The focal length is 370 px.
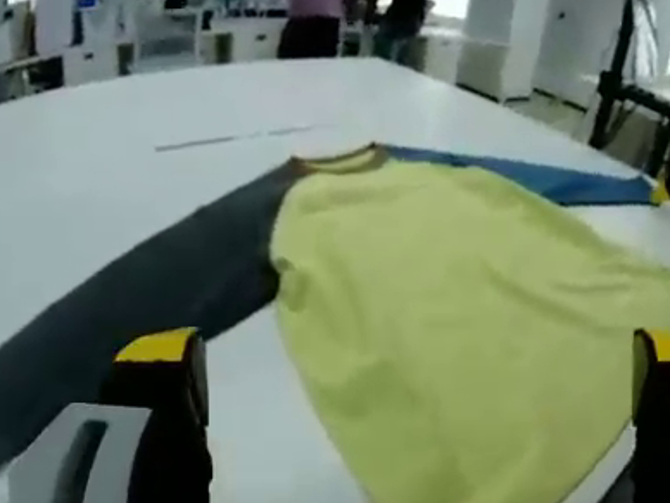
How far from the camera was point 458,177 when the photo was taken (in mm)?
422

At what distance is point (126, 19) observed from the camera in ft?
5.476

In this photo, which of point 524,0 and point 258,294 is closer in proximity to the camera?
point 258,294

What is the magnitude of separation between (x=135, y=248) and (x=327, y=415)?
23.1 centimetres

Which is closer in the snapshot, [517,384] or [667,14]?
[517,384]

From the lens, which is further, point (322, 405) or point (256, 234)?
point (256, 234)

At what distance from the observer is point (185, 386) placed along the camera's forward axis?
3.28 inches

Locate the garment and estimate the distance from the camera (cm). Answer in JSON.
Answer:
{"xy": [455, 344], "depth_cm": 24.0}

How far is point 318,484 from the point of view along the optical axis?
0.167 m

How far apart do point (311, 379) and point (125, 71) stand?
2.332 m

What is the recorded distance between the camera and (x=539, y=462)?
161mm

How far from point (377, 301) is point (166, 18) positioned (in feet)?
7.556

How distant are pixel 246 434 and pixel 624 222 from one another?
469mm

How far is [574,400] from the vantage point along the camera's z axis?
190 millimetres

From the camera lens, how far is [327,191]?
0.386 m

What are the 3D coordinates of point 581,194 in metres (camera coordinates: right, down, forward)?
(0.330, -0.067, 0.411)

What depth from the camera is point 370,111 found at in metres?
0.650

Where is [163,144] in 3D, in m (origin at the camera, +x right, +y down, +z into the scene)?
(-0.270, -0.146, 0.502)
